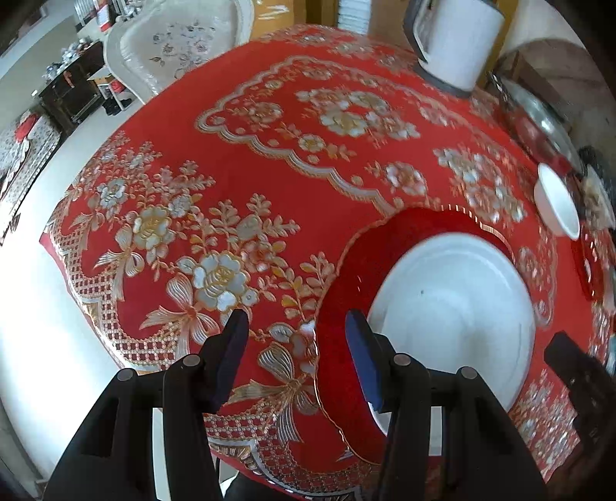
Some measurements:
the surface at x=161, y=326 distance from lens ... 18.0 centimetres.
depth reading for the surface at x=264, y=448 ... 14.3 centimetres.
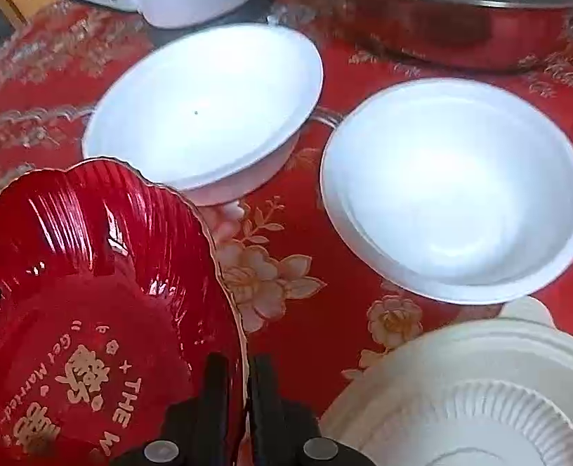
the surface at x=63, y=102 distance from lens ... 39.1 centimetres.
depth reading for the surface at x=383, y=143 ... 22.5 centimetres.
